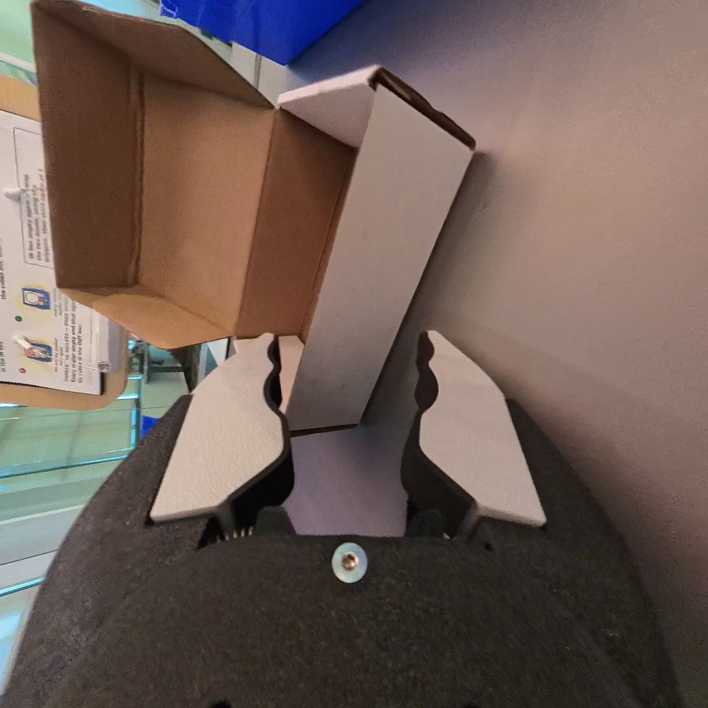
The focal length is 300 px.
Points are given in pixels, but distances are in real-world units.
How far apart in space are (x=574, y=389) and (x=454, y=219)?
85 mm

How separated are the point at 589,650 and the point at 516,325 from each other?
92 millimetres

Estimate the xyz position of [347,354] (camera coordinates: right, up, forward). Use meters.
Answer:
(-0.003, 0.000, 0.148)

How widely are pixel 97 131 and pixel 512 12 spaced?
22.9 cm

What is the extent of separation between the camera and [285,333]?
0.237 m

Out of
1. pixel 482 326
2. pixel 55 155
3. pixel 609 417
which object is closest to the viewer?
pixel 609 417

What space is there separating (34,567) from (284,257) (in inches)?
148.97

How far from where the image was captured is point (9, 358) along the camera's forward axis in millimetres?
342

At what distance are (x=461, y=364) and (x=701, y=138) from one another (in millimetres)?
83

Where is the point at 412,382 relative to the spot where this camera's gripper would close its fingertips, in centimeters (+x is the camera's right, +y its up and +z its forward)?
(3.1, -2.3, 0.7)

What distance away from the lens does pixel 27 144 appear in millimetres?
285

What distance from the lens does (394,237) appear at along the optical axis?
0.127 meters

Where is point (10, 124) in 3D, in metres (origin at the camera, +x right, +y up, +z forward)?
(-0.322, 0.215, 0.278)

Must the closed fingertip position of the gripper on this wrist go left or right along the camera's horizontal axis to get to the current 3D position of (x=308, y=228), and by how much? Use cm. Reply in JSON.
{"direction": "left", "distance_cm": 3.0}

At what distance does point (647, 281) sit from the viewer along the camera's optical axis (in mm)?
83

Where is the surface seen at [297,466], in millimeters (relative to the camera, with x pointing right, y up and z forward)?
(-48, -95, 251)

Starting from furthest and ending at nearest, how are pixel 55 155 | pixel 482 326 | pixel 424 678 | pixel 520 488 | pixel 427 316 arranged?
pixel 55 155
pixel 427 316
pixel 482 326
pixel 520 488
pixel 424 678

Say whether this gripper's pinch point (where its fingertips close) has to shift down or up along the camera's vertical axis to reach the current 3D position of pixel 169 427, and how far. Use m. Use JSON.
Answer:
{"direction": "down", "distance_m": 0.028}

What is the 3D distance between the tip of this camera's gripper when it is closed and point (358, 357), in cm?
1.4

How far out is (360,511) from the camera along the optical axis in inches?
7.18

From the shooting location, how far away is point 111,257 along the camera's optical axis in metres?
0.218

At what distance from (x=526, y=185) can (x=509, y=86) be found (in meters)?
0.042

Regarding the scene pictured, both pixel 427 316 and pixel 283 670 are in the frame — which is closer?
pixel 283 670

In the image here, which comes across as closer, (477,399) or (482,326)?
(477,399)

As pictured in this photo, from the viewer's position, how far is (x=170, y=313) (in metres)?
0.223

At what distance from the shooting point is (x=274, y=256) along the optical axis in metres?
0.204

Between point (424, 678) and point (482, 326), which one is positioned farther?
point (482, 326)
